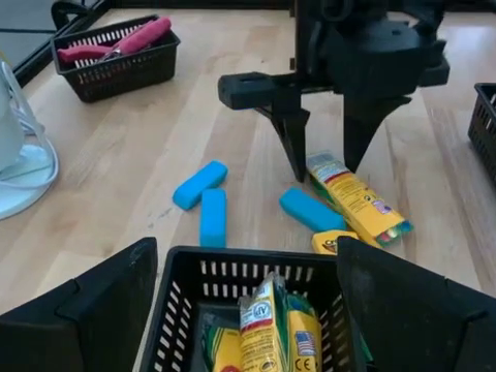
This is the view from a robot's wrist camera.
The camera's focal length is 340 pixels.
Operator: In the left-right direction, how far is the yellow crayon pack seen at 374,220 from the fingers?
Robot: 0.122 m to the right
Operator: What's the approach-axis offset to the yellow crayon pack seen at 374,220 from the fingertips?
Robot: around 0.153 m
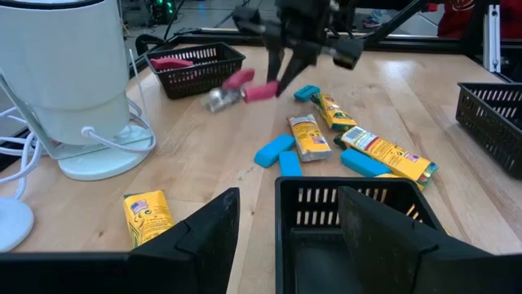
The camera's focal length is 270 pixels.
Operator: In the left-right direction, how far is the black tray seen at 314,269 from the fingers?
Robot: 0.032 m to the right
Operator: What's the approach-axis offset to the yellow crayon pack seen at 409,166 from the fingertips?
Robot: around 0.173 m
